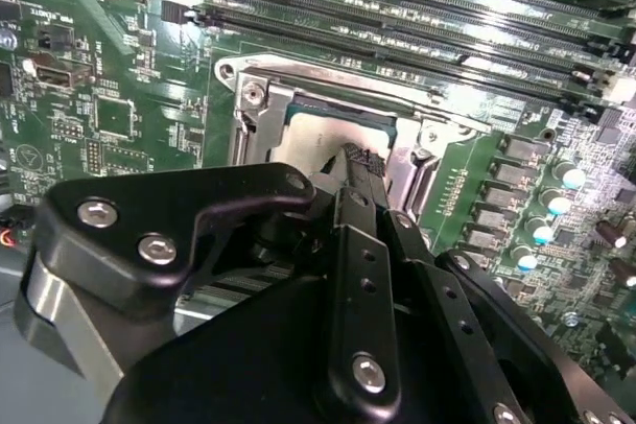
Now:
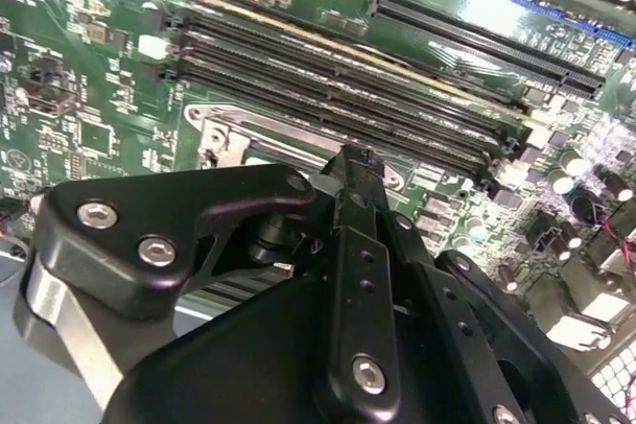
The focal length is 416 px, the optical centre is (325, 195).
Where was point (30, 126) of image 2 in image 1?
[41, 113]
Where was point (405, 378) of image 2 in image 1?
on the gripper
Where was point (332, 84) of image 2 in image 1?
[386, 12]
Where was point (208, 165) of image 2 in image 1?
[244, 132]
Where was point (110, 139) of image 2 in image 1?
[130, 117]
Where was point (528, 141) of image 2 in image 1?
[634, 41]
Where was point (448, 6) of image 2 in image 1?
out of view
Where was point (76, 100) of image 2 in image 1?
[91, 73]
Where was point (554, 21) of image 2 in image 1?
out of view
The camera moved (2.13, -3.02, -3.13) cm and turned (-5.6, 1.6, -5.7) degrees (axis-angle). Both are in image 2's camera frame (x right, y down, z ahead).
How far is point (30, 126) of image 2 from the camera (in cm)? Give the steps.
Same point in image 1: (41, 113)
Lens distortion: small
Corrected for the turn = (41, 113) rotated by (5.6, -1.6, 5.7) degrees = (27, 38)
Disparity in y = 38 − 126 = -88 px
Pixels from centre = 38 − 195 = -157 px
Depth = (focal length × move down − pixels from centre × move ahead) ÷ disparity = (416 × (-3.02) − (-157) × (-3.13)) ÷ (-88) = (-1256.32 − 491.41) ÷ (-88) = -1747.73 ÷ (-88) = 19.9 cm
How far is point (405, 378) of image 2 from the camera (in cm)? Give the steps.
Same point in image 1: it moves with the camera, so can't triangulate
Estimated depth ≈ 7.4 cm
